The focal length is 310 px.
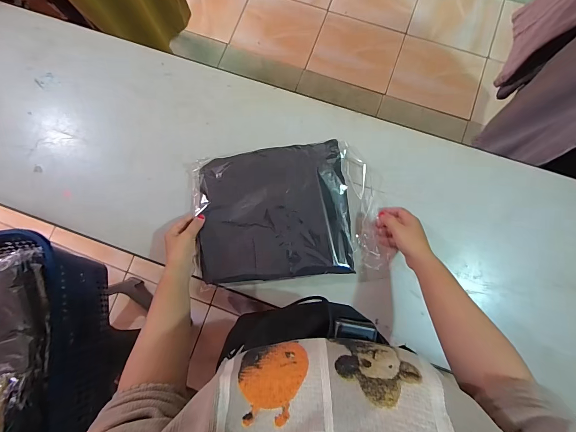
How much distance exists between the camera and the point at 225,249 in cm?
61.4

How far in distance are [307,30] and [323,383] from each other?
63.88 inches

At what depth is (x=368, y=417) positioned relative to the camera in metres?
0.261

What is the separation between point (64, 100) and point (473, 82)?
1.567m

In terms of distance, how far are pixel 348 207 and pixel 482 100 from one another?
1185 mm

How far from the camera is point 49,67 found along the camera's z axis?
72.6 cm

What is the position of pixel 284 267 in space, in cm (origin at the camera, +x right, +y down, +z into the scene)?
(-0.6, 10.3, 62.0)

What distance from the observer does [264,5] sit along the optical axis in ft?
5.078

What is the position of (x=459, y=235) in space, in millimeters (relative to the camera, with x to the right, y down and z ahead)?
(359, 40, 655)

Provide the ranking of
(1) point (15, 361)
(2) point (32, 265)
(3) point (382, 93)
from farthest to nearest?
1. (3) point (382, 93)
2. (2) point (32, 265)
3. (1) point (15, 361)

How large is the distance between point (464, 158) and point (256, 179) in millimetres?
437

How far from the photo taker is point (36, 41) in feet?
2.392

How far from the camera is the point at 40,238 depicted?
667 millimetres

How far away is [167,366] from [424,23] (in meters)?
1.744

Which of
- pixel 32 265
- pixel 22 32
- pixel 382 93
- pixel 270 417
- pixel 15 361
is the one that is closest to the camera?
pixel 270 417

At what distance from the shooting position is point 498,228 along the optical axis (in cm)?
64.4

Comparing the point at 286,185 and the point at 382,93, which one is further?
the point at 382,93

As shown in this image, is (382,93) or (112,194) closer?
(112,194)

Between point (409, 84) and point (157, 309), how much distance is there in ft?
4.739

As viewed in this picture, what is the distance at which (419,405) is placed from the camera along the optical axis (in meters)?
0.262

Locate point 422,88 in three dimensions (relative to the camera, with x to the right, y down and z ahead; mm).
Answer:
(618, -586, 1446)

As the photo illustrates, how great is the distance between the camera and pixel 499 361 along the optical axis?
0.386 meters
